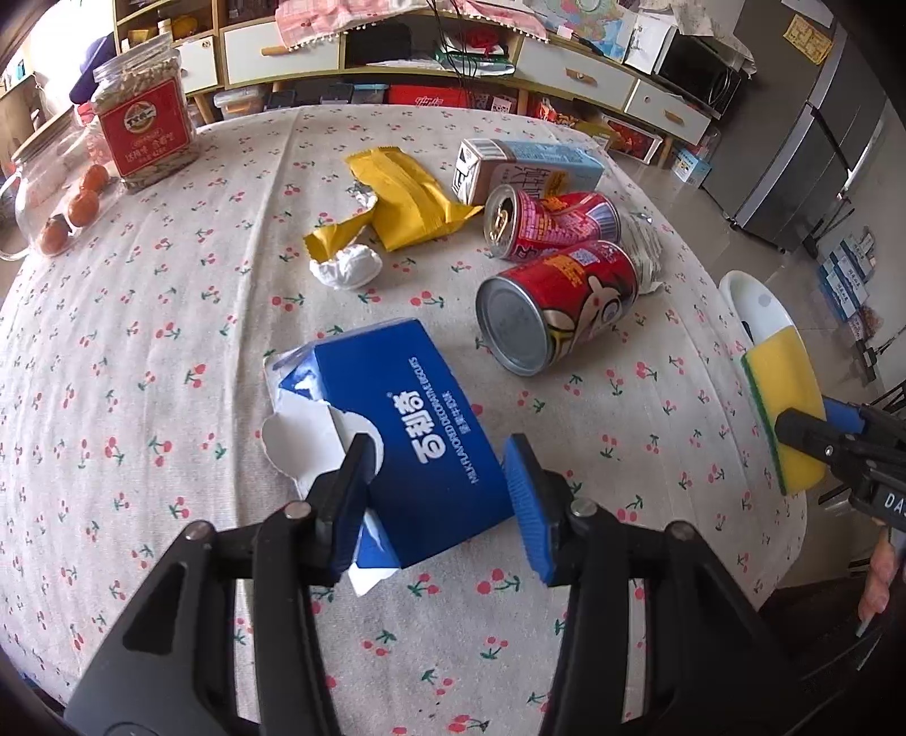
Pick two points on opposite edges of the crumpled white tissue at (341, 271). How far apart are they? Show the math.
True size: about 3.4 cm
Edge pixels: (318, 281), (379, 256)
Apparent size = sqrt((379 - 318)^2 + (281 - 256)^2) = 66 px
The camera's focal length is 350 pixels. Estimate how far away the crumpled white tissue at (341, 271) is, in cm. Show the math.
Distance from the camera = focal length * true size / apparent size = 350 * 3.4 / 66 = 18.0 cm
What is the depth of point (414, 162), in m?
0.26
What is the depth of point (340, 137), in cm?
27.8
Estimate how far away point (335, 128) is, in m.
0.29
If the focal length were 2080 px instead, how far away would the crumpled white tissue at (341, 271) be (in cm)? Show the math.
Distance from the camera = focal length * true size / apparent size = 2080 * 3.4 / 66 = 107.2 cm
